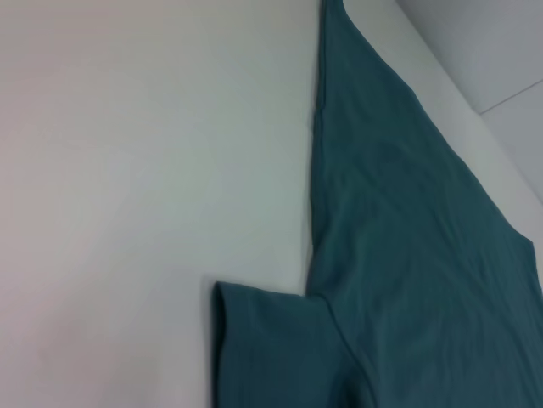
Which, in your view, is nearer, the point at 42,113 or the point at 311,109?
the point at 42,113

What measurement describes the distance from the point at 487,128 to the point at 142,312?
3.126 feet

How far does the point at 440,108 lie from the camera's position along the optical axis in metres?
0.79

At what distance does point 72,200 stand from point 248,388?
0.11 m

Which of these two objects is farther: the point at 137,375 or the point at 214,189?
the point at 214,189

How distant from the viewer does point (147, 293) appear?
0.708ft

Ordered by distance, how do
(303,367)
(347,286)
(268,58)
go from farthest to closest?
(268,58) → (347,286) → (303,367)

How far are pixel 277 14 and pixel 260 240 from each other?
0.25 meters

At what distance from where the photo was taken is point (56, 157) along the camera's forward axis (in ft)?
0.69

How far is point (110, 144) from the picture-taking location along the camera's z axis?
0.777ft

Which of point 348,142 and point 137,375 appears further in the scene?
point 348,142

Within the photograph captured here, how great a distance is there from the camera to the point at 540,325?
2.180ft

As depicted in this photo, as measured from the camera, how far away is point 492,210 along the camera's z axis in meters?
0.75

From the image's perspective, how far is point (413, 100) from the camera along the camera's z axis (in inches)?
25.63

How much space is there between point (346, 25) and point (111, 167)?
16.81 inches

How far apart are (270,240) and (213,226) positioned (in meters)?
0.05

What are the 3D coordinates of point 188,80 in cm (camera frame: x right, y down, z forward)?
(-4.6, -7.5, 30.8)

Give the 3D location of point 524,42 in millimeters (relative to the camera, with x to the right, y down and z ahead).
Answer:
(443, -282, 894)

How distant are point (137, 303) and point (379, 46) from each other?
565 mm

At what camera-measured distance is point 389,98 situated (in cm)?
58.5

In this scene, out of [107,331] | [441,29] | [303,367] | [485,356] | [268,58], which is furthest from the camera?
[441,29]

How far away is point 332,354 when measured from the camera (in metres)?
0.29

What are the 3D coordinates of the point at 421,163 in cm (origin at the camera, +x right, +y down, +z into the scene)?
(17.4, -4.9, 58.1)
